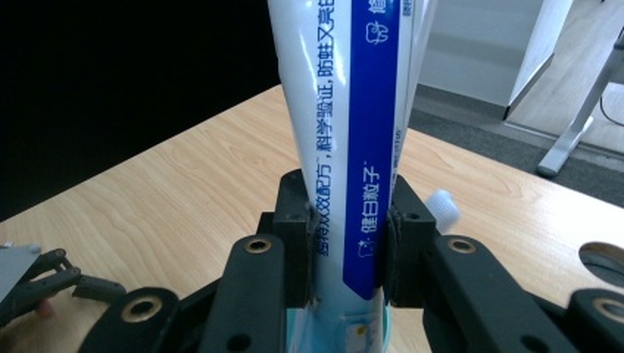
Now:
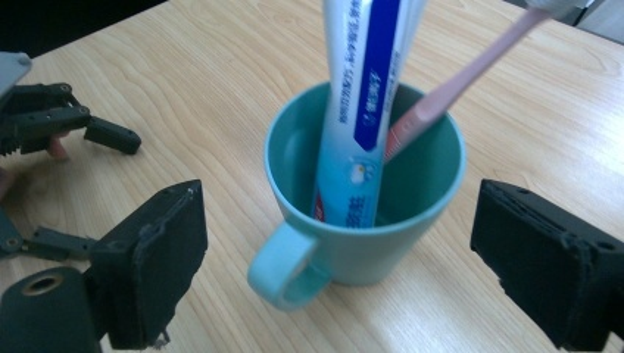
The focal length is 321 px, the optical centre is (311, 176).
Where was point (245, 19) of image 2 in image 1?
[219, 162]
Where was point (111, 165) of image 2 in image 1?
[94, 317]
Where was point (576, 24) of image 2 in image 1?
[505, 118]
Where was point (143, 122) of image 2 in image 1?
[127, 270]
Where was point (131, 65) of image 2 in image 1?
[117, 212]
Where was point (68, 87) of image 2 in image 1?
[62, 251]
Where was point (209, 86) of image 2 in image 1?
[188, 229]
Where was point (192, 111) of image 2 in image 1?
[172, 255]
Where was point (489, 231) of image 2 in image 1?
on the gripper
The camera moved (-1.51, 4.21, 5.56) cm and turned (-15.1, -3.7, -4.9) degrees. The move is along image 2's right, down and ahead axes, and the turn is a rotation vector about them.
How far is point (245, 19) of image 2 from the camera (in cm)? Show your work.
Same point in image 1: (219, 162)
Lens distortion: small
Without the rotation = (219, 162) rotated by (15.1, 3.7, 4.9) degrees = (242, 68)
Disparity in y = 68 - 19 = 49 px
Pixels from centre = 68 - 176 = -108 px
Depth = (focal length × move down - pixels from centre × move ahead) / disparity = (321 × 4.21 - (-108) × 5.56) / 49 = (1351.41 - (-600.48)) / 49 = 1951.89 / 49 = 39.8 cm
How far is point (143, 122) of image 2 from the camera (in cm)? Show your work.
Same point in image 1: (127, 270)
Lens distortion: small
Without the rotation = (127, 270) rotated by (15.1, 3.7, 4.9) degrees = (156, 167)
Disparity in y = 167 - 122 = 45 px
Pixels from centre = 167 - 176 = -9 px
Depth = (focal length × move down - pixels from centre × move ahead) / disparity = (321 × 4.21 - (-9) × 5.56) / 45 = (1351.41 - (-50.04)) / 45 = 1401.45 / 45 = 31.1 cm
